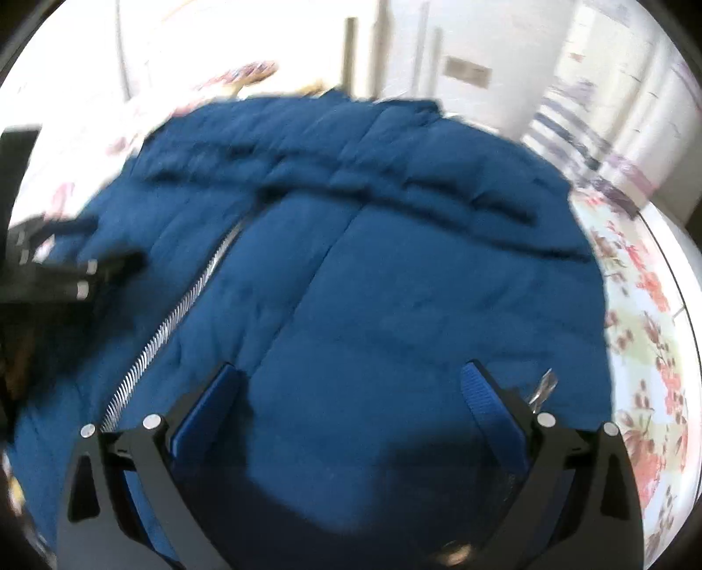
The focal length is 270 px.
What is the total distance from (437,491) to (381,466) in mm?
27

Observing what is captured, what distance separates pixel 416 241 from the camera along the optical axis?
6.11 inches

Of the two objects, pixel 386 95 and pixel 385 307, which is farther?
pixel 386 95

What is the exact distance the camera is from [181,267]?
0.456 ft

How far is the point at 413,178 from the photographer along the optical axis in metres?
0.171

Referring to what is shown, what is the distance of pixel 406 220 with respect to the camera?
166 mm

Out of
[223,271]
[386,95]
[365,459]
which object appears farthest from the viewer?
[386,95]

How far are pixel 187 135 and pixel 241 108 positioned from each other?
0.213 feet

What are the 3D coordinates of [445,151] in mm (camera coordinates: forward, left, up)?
(171, -69, 100)

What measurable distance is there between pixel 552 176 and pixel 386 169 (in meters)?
0.211

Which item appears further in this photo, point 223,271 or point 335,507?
point 223,271

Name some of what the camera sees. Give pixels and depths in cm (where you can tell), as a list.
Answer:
- zipper [175,316]: 12.0 cm
- bedsheet [649,350]

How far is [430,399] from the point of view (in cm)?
10.5

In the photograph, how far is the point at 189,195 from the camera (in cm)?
18.4

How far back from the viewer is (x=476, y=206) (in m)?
0.168

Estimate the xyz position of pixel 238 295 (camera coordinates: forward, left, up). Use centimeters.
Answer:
(13.0, 5.7, -0.4)

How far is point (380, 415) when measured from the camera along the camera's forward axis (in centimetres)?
10.0
